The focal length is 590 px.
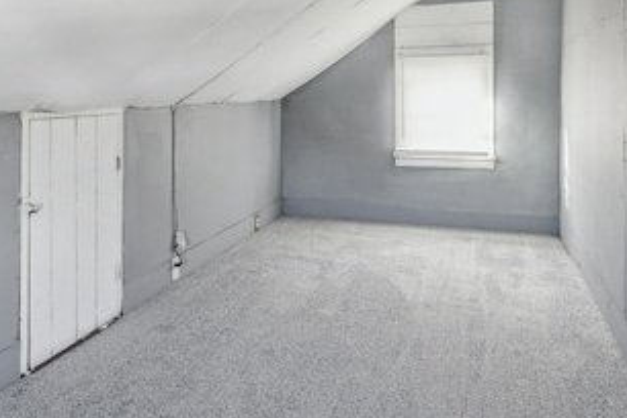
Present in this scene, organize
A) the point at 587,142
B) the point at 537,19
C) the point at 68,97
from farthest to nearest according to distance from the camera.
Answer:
the point at 537,19, the point at 587,142, the point at 68,97

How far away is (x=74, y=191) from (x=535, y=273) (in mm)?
3232

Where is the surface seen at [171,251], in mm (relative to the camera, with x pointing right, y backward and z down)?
(-974, -3959, 269)

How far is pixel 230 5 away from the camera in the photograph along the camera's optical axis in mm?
2514

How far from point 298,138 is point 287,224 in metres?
0.91

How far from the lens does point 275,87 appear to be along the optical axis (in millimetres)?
5103

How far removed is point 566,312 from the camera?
374 centimetres

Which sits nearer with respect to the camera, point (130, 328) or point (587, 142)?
point (130, 328)

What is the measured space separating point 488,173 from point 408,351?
118 inches

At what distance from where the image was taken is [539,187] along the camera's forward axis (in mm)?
5602

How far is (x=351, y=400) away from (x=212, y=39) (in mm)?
1774

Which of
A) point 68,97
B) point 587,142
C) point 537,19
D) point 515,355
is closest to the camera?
point 68,97

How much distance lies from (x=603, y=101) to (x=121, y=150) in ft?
8.98

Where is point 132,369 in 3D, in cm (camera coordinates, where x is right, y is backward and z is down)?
(-85, -278, 73)

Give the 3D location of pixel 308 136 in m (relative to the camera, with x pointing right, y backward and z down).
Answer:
(-0.07, -6.06, -0.77)

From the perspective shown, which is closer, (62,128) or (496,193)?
(62,128)

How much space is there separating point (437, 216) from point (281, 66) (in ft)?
7.68

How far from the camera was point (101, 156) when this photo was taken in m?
3.08

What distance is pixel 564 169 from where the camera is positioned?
517cm

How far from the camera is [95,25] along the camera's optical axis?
199 centimetres

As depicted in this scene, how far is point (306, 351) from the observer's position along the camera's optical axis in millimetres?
3076

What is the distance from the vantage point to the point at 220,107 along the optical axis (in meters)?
4.59
